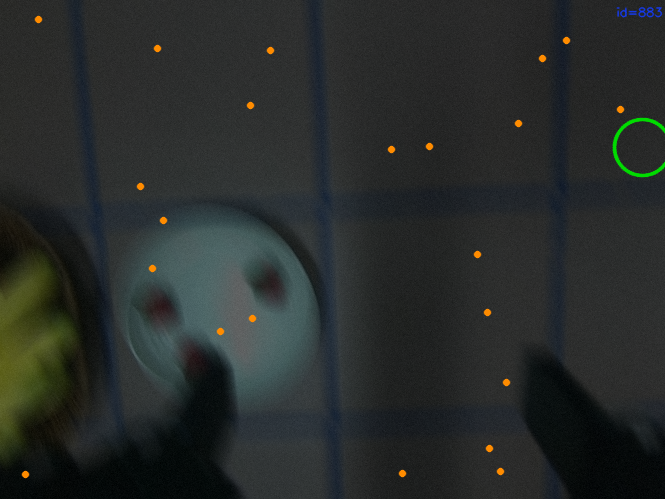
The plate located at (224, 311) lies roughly 38.0 centimetres from the fingertips.
